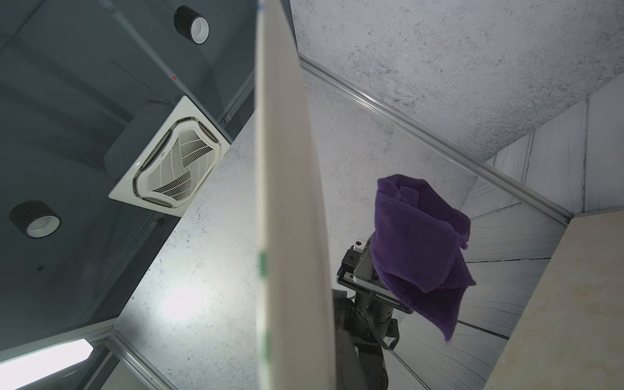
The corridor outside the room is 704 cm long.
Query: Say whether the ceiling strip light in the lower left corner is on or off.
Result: The strip light is on, glowing bright white.
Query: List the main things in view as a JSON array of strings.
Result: ["purple cloth", "black robotic gripper", "white panel with green marks", "white ceiling vent", "cylindrical ceiling lights", "strip light", "speckled gray wall panels", "metal trim"]
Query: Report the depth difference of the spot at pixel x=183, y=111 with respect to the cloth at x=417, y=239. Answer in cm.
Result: 147.4 centimetres
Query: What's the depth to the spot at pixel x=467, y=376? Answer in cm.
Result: 64.8 centimetres
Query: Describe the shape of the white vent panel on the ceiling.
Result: It is a square panel with a rounded inner section.
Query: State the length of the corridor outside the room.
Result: 704 cm
